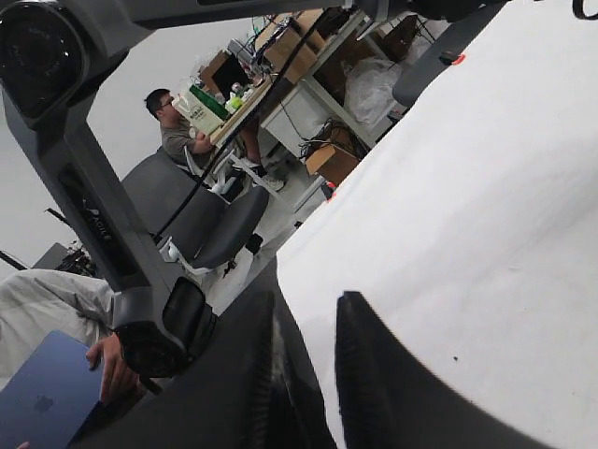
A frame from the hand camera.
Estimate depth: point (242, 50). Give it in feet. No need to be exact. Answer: Roughly 9 feet
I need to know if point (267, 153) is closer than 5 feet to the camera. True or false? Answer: False
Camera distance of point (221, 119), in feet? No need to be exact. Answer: Roughly 9 feet
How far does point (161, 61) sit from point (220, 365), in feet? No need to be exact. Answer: Roughly 12 feet
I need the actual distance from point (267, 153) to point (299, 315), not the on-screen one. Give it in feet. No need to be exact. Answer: Roughly 9 feet
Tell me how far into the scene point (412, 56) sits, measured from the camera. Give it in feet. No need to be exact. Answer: Roughly 8 feet
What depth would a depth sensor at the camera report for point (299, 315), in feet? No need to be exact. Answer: Roughly 2 feet
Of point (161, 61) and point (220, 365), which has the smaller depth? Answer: Point (220, 365)
